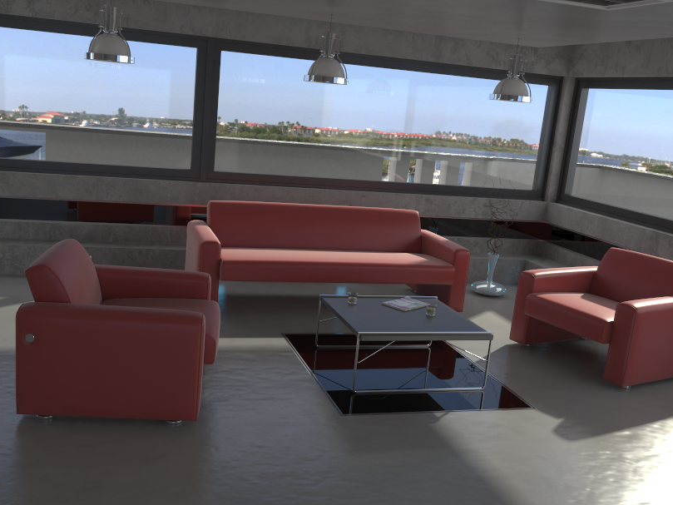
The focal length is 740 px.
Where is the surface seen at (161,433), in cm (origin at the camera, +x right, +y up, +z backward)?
(-100, -103, -416)

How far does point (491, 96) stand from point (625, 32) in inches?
54.8

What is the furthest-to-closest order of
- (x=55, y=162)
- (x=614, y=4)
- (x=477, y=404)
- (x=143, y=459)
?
1. (x=55, y=162)
2. (x=477, y=404)
3. (x=614, y=4)
4. (x=143, y=459)

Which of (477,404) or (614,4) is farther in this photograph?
(477,404)

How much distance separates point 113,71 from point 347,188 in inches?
110

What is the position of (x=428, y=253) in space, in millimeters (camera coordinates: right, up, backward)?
(939, -9, -7618)

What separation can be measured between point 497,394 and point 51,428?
3007 millimetres

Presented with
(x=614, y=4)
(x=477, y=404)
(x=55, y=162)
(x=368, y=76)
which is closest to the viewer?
(x=614, y=4)

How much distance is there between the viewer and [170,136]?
7.76 meters

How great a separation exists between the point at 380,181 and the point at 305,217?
1474 millimetres

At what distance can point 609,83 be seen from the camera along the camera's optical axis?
8341mm

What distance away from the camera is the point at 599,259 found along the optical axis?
8188 millimetres

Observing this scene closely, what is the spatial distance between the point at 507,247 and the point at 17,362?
6.41 meters

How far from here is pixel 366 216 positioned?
25.0 ft

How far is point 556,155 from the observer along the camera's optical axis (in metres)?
9.04

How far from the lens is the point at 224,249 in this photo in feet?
22.5

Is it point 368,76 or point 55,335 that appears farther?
point 368,76

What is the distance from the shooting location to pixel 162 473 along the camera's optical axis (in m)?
3.72

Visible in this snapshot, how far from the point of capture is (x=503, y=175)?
9.06m

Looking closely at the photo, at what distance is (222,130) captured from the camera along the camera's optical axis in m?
7.91

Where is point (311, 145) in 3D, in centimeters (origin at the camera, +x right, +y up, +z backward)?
(-28, 120, -825)

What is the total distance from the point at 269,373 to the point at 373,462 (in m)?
1.37

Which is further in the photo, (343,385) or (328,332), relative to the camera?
(328,332)
